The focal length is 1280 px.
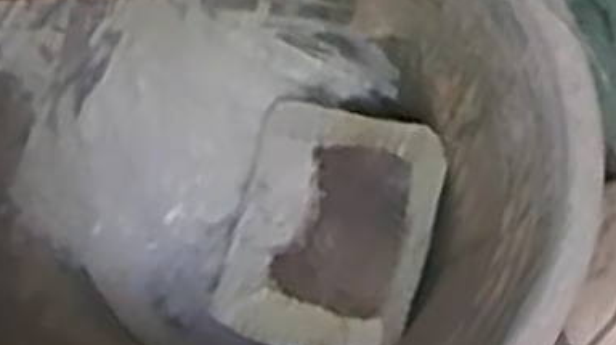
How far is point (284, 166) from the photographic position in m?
0.58

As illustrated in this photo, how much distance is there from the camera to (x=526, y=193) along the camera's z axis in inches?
19.00

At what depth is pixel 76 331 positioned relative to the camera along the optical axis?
0.53 m

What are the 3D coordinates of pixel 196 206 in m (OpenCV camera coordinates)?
(-0.052, 0.016, 0.595)

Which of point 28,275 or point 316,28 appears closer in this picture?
point 28,275

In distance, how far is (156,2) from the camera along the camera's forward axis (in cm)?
54.8

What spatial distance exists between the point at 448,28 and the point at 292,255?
124 millimetres

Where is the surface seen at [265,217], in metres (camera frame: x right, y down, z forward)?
(-0.019, 0.020, 0.576)

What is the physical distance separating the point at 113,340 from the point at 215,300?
0.159ft

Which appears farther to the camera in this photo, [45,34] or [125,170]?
[125,170]

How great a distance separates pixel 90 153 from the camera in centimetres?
58.3

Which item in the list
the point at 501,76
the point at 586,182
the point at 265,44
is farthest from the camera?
the point at 265,44

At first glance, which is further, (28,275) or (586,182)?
(28,275)

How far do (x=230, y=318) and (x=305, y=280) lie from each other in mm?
37

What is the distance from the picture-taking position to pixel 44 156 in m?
0.55

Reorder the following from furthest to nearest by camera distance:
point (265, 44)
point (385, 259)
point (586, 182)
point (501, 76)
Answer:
point (265, 44) > point (385, 259) > point (501, 76) > point (586, 182)

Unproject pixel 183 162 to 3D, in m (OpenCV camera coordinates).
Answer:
(-0.058, -0.004, 0.596)

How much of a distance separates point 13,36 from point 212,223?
0.14 meters

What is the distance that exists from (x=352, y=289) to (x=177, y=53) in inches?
5.34

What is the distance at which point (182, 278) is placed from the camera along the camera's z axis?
0.59 meters

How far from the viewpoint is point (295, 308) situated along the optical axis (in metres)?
0.55

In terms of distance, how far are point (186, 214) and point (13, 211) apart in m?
0.09

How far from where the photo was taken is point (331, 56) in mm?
600
